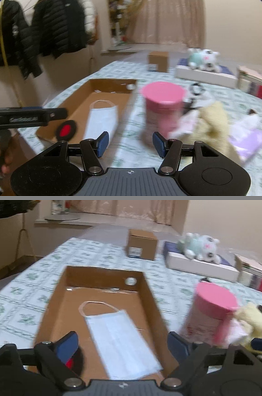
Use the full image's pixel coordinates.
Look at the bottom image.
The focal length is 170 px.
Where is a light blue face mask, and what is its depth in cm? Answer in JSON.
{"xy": [120, 337], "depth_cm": 33.3}
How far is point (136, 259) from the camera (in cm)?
73.5
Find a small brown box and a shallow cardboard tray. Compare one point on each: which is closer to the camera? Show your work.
Small brown box: pixel (142, 244), depth ~ 72.5 cm
Shallow cardboard tray: pixel (59, 294), depth ~ 37.4 cm
Comparison: 37.4 < 72.5
Closer: shallow cardboard tray
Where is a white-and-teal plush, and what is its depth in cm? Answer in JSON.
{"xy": [200, 246], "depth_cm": 66.6}
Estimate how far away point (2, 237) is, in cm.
117.5
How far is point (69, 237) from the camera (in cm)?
158.8
